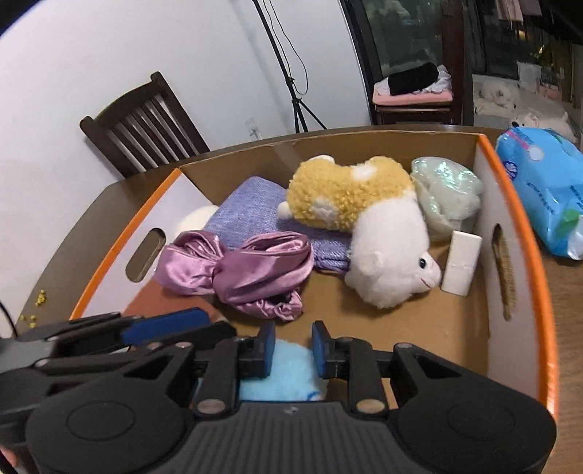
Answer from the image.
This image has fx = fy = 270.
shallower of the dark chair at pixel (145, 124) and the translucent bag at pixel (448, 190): The translucent bag
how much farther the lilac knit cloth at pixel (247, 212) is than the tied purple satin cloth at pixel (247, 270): 0.058 m
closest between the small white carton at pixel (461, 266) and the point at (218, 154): The small white carton at pixel (461, 266)
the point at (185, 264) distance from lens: 0.194 m
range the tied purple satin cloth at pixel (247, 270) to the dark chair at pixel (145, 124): 0.880 m
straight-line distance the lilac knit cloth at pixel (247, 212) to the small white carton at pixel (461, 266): 0.177 m
